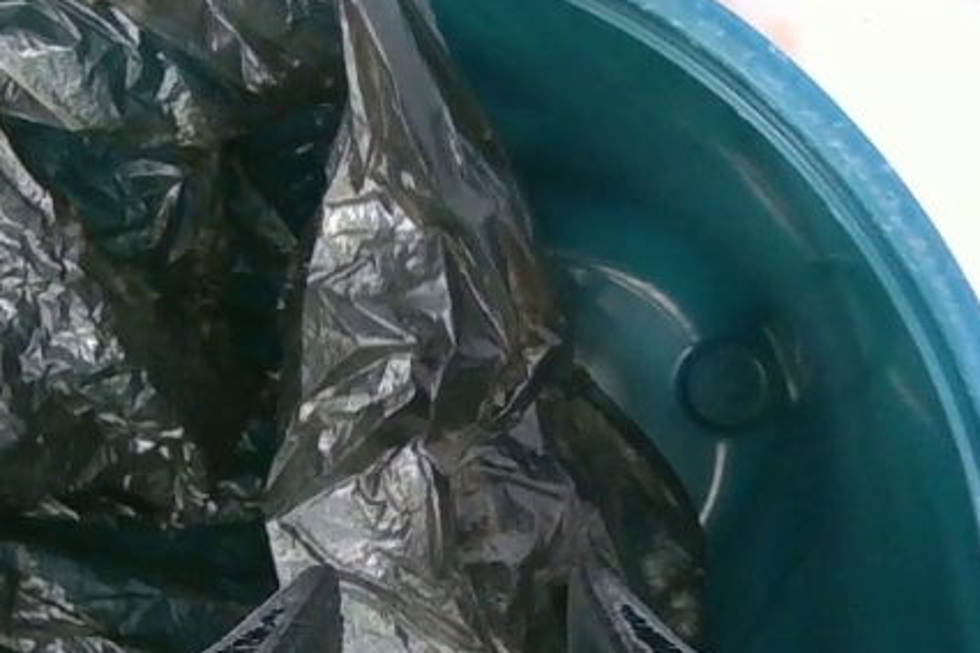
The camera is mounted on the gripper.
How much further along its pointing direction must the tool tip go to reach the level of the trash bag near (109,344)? 45 millimetres
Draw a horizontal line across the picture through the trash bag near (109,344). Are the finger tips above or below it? below
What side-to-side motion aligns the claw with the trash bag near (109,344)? left by 61 millimetres
